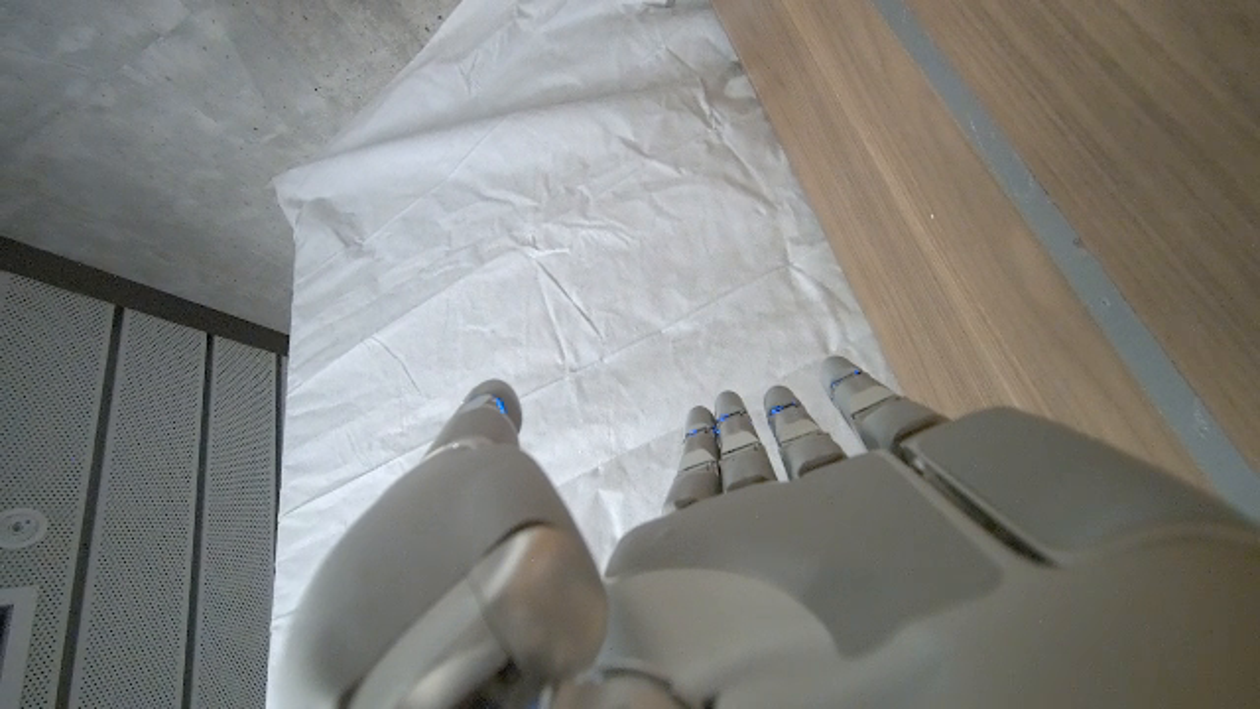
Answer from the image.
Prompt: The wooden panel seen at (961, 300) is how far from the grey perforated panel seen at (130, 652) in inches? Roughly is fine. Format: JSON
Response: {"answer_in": 61}

